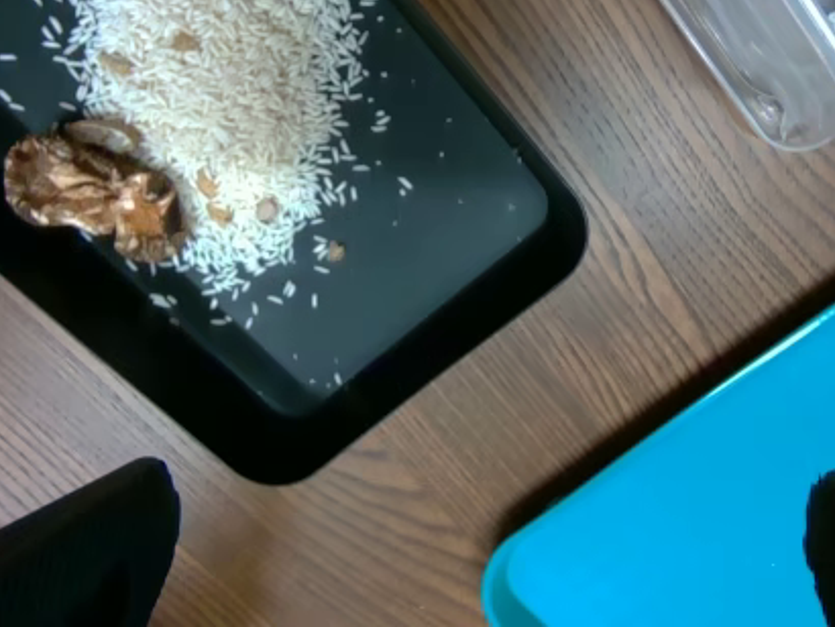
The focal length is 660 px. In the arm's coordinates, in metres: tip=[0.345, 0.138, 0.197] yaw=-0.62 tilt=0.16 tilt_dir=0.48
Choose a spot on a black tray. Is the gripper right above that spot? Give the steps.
Black tray: pixel (463, 249)
Going straight down, the gripper lands at: (461, 196)
Error right in the image ~ 0.000 m
Error up in the image ~ -0.024 m
Image right, in the arm's axes = (cos(yaw), sin(yaw)) = (cos(-0.62), sin(-0.62)) = (0.814, -0.581)
Image up, in the arm's axes = (-sin(yaw), cos(yaw)) = (0.581, 0.814)
Move = error right * image right + error up * image up = 0.000 * (0.814, -0.581) + (-0.024) * (0.581, 0.814) = (-0.014, -0.020) m
New position = tip + move = (0.345, 0.138) + (-0.014, -0.020) = (0.331, 0.118) m
Distance to move = sqrt((-0.014)**2 + (-0.020)**2) = 0.024 m
Lined up (within 0.02 m)? 0.024 >= 0.02, so no
